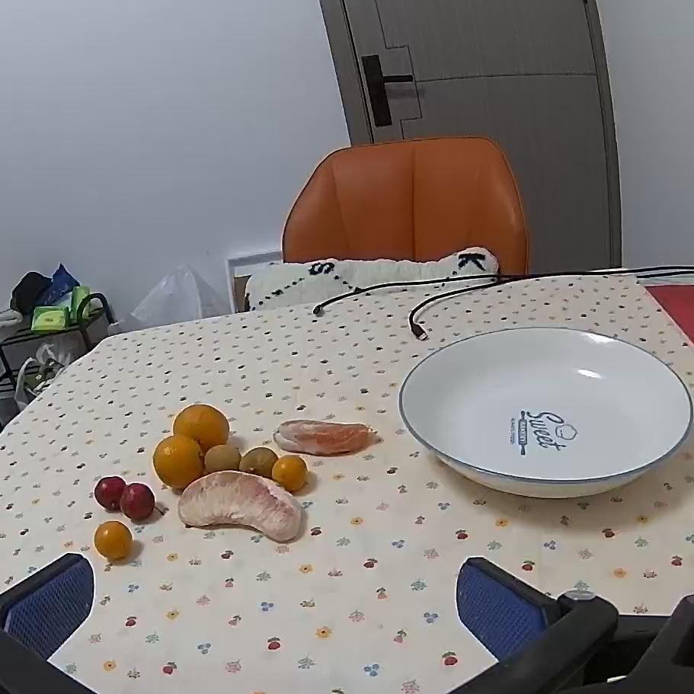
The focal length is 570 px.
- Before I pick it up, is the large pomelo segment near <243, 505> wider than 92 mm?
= no
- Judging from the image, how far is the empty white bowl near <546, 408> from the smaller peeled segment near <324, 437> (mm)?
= 171
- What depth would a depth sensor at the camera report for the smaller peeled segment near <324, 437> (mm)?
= 410
